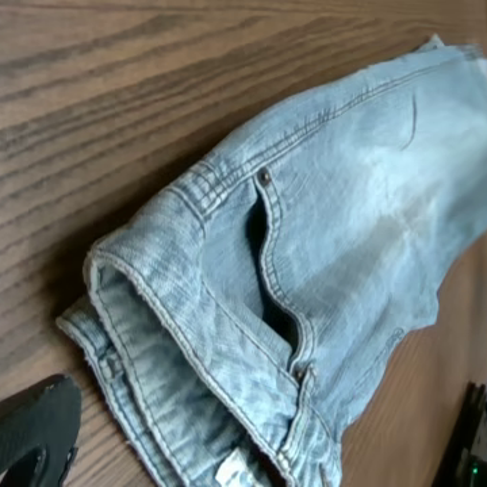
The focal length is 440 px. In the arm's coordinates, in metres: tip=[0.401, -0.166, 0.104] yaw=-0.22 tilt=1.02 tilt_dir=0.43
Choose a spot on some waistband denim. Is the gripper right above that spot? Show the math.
Waistband denim: at (265, 277)
Where the gripper would land: (44, 346)
Gap right in the image: about 0.101 m
Gap up in the image: about 0.028 m
Image right, in the arm's axes = (cos(yaw), sin(yaw)) = (cos(-0.22), sin(-0.22)) = (0.976, -0.218)
Image up, in the arm's axes = (-sin(yaw), cos(yaw)) = (0.218, 0.976)
Move = gap right * image right + gap up * image up = 0.101 * (0.976, -0.218) + 0.028 * (0.218, 0.976) = (0.105, 0.005) m
Goal = tip + move = (0.401, -0.166) + (0.105, 0.005) = (0.506, -0.161) m
Length of the move = sqrt(0.105^2 + 0.005^2) = 0.105 m
Lined up (within 0.02 m)? 0.105 >= 0.02, so no
